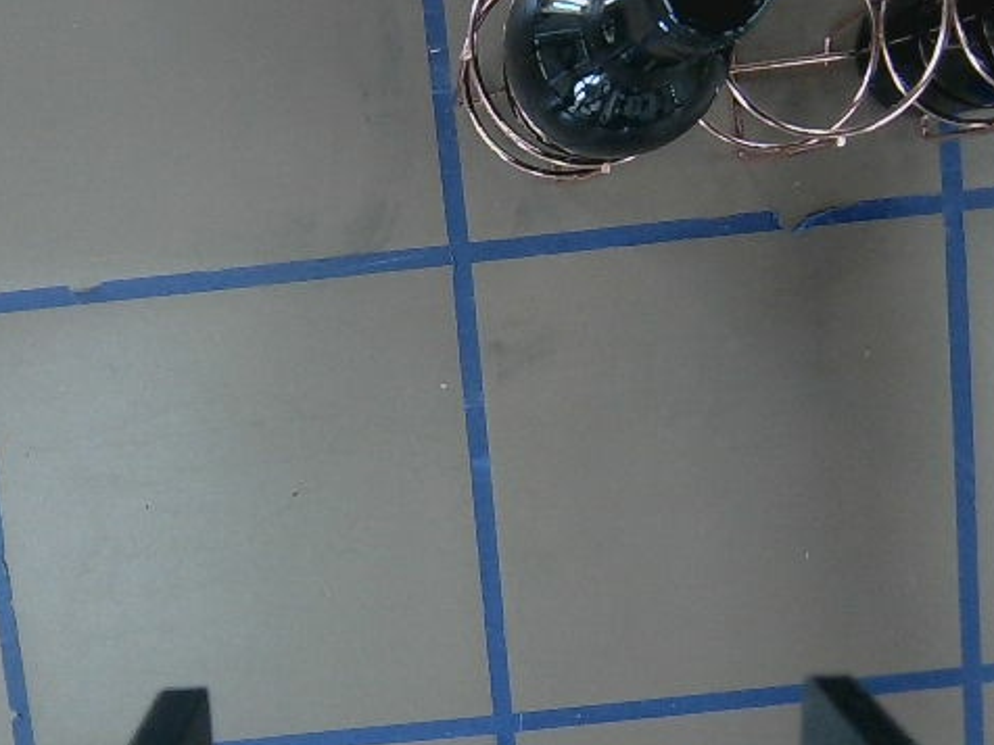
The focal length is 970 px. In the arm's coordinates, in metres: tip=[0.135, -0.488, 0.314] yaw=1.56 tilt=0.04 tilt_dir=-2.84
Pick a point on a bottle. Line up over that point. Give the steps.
Bottle: at (625, 80)
Spot straight below the gripper: (464, 431)
Error right in the image ≈ 0.048 m
Error up in the image ≈ 0.132 m
Image right, in the arm's axes = (cos(yaw), sin(yaw)) = (cos(1.56), sin(1.56)) = (0.011, 1.000)
Image up, in the arm's axes = (-sin(yaw), cos(yaw)) = (-1.000, 0.011)
Move = error right · image right + error up · image up = 0.048 · (0.011, 1.000) + 0.132 · (-1.000, 0.011) = (-0.131, 0.049) m
New position = tip + move = (0.135, -0.488) + (-0.131, 0.049) = (0.004, -0.439) m
Length of the move = √((-0.131)² + 0.049²) = 0.140 m
Already lined up (within 0.02 m)? 0.140 ≥ 0.02, so no
